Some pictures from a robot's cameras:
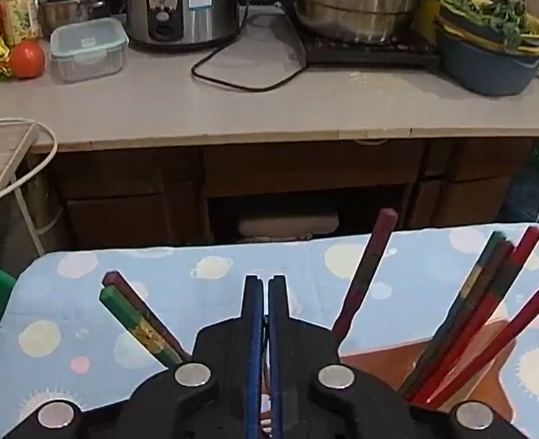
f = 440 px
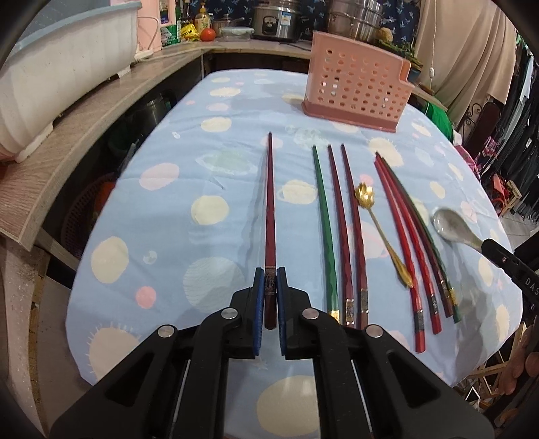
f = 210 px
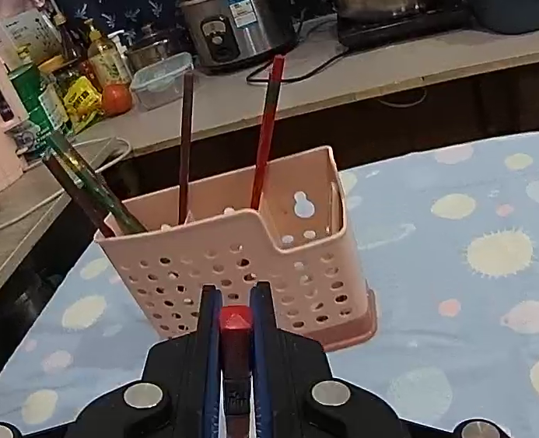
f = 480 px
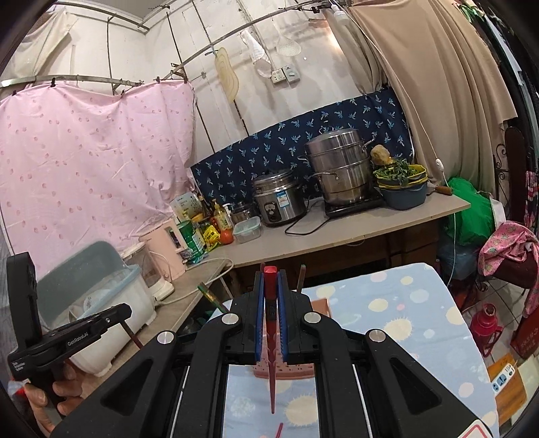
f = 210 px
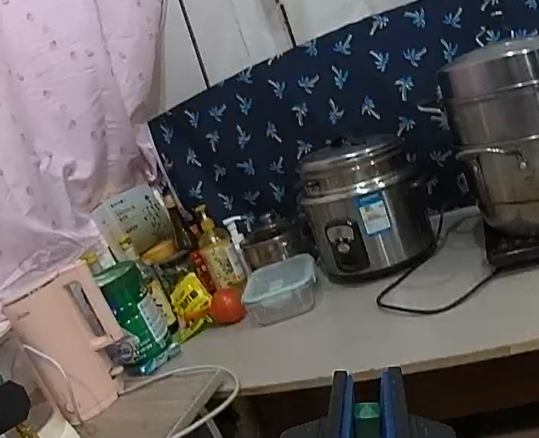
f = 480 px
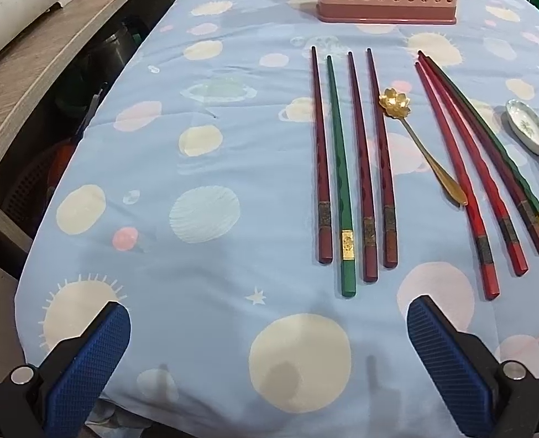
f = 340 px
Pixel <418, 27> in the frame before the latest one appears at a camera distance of ninety-nine centimetres.
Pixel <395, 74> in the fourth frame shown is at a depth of seventy-four centimetres.
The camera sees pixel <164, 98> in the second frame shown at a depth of fifty-one centimetres.
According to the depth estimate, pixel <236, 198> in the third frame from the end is one hundred forty-two centimetres from the camera.
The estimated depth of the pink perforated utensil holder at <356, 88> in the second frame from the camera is twenty-six centimetres.
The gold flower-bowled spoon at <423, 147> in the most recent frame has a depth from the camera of twenty-three centimetres.
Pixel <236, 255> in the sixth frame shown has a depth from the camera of twenty centimetres.
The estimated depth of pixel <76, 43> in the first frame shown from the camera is seventy centimetres.
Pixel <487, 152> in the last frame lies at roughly twenty-two centimetres from the camera.
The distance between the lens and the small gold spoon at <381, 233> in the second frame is nineteen centimetres.
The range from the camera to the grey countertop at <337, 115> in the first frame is sixty-five centimetres.
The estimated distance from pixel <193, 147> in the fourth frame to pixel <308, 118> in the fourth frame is eighty-four centimetres.
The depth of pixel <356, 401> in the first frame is eight centimetres.
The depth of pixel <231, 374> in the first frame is nine centimetres.
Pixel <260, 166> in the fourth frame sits one hundred twenty-six centimetres from the camera.
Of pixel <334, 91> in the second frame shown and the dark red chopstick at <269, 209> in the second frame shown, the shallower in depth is the dark red chopstick at <269, 209> in the second frame shown.
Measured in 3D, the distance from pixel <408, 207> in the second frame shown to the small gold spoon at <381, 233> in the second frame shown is six centimetres.
